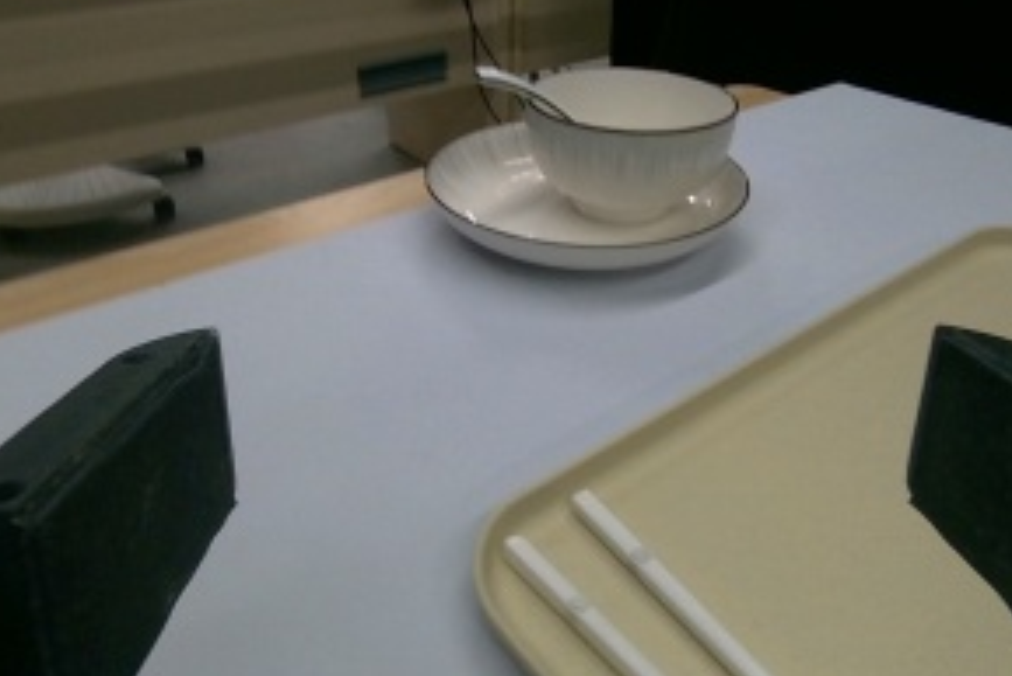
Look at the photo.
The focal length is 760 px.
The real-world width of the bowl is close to 10.3 centimetres.
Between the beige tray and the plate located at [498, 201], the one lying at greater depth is the plate.
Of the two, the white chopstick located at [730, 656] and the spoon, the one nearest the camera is the white chopstick.
